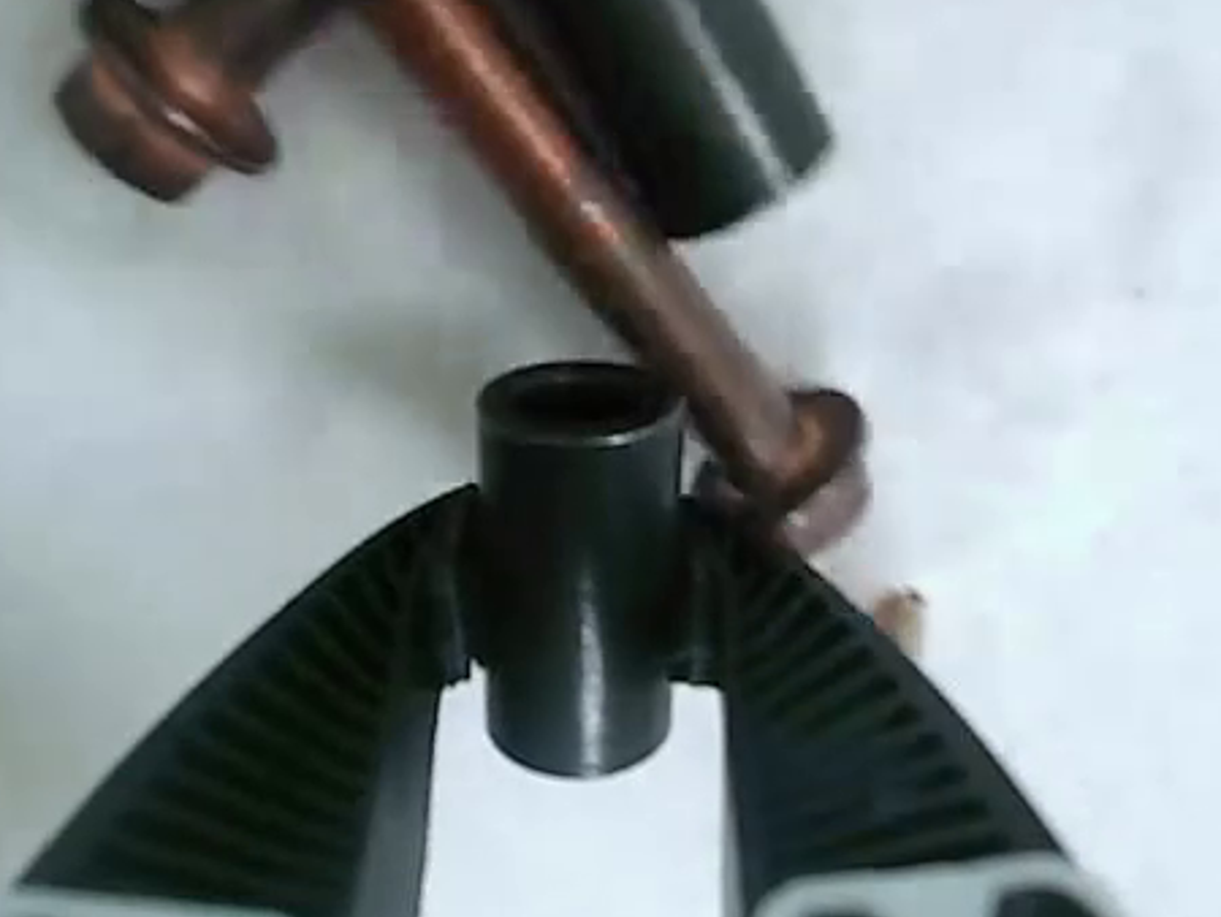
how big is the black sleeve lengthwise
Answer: 0.041m
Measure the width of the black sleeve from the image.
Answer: 0.022m
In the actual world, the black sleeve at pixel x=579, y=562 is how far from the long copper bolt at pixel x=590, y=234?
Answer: 0.031m
